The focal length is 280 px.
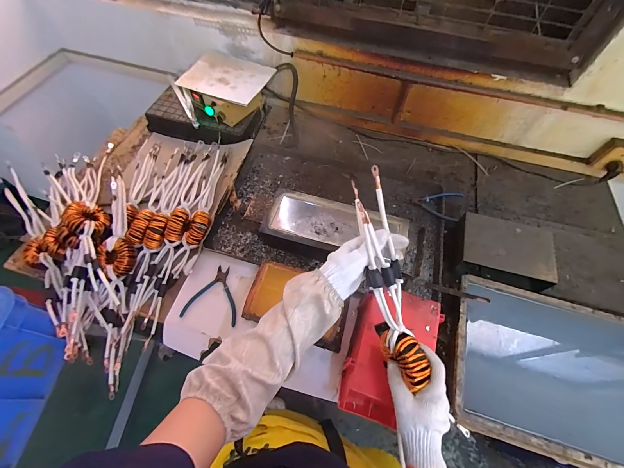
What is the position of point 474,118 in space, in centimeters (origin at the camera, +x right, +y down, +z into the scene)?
(49.8, -35.5, 86.3)

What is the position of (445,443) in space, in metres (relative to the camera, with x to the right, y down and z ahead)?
(0.559, 0.877, 1.177)

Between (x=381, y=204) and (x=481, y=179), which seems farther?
(x=481, y=179)

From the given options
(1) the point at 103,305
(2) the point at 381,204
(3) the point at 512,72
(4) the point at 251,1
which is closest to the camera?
(2) the point at 381,204

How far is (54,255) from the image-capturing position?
67.5 centimetres

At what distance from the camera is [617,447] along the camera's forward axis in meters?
0.498

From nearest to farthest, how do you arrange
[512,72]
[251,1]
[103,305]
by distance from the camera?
[103,305]
[512,72]
[251,1]

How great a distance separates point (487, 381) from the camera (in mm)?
553

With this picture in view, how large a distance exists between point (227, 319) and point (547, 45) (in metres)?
1.006

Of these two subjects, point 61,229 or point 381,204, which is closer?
point 381,204

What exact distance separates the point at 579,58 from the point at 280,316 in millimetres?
922

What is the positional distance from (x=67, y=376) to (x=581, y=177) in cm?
197.6

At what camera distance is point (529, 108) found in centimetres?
80.2

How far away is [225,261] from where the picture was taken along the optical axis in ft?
2.332

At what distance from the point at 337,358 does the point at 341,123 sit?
2.497 feet

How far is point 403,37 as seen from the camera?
75.3cm

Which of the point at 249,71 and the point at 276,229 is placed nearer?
the point at 276,229

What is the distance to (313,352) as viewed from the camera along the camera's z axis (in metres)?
0.626

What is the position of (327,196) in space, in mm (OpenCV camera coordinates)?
(46, -109, 822)

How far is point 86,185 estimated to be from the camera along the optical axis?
0.778 metres

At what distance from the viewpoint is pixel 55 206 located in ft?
2.395

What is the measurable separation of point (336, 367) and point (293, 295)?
0.289 m

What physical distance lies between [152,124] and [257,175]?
397 mm
